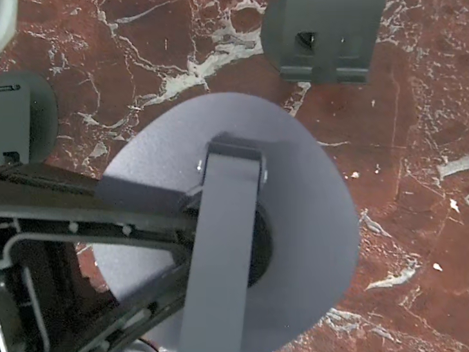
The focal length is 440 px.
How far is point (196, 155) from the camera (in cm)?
13.9
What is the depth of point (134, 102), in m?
0.34
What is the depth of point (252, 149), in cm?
13.1
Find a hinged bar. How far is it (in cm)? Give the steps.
Position in the image: (218, 281)
Endpoints: (188, 281), (246, 290)
Size in the image = √((246 − 188)² + (290 − 281)²) = 59 px
True size ≈ 1.5 cm
Distance = focal length × true size / size in the image = 440 × 1.5 / 59 = 11.2 cm
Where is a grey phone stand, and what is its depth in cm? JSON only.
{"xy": [310, 206], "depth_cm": 13.7}
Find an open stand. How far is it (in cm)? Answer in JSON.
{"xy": [328, 12], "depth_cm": 27.0}
